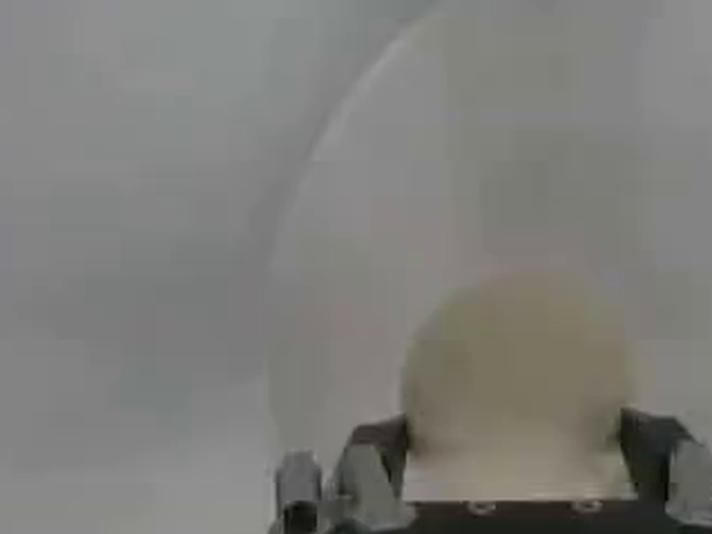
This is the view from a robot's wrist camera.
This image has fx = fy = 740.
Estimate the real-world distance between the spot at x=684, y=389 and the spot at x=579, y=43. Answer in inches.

5.6 inches

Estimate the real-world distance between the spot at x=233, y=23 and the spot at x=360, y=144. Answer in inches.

2.5 inches

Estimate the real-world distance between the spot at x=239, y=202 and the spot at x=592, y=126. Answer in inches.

5.4 inches

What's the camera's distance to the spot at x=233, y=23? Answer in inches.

11.2 inches

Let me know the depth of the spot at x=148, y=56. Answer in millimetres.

286 millimetres

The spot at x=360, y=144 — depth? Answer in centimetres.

27.9 centimetres

